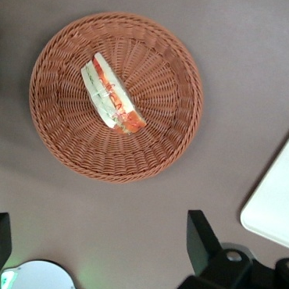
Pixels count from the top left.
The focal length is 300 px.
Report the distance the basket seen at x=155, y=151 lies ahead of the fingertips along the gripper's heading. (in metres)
0.390 m

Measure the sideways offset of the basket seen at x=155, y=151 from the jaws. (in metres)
0.047 m to the right

